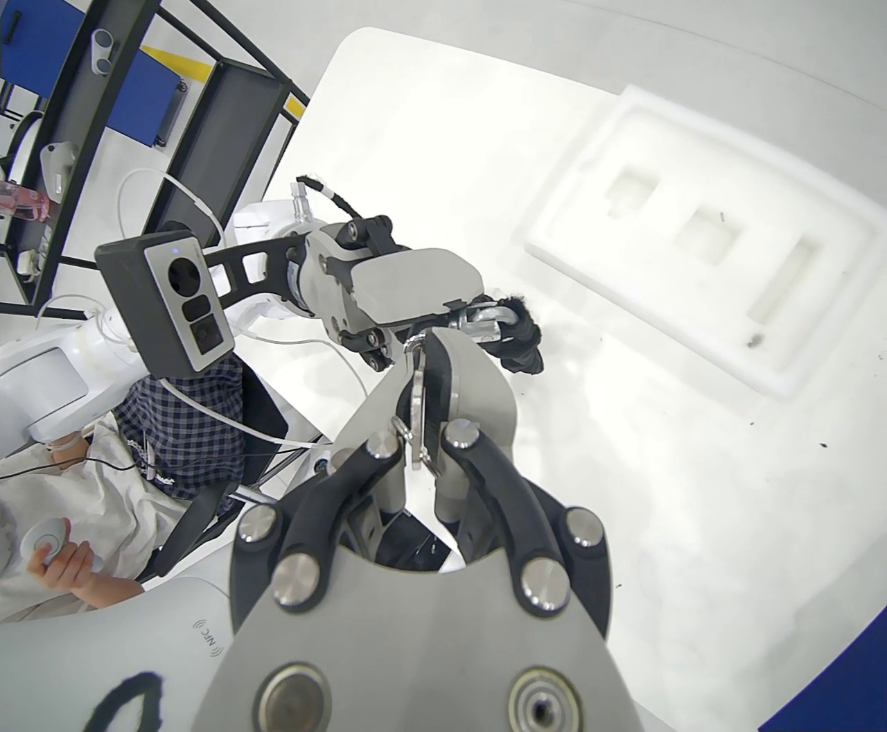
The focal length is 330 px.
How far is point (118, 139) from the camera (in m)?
1.834
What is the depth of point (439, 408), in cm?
10.3
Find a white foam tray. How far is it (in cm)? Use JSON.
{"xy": [699, 236], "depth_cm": 33.0}
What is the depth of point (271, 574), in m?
0.062
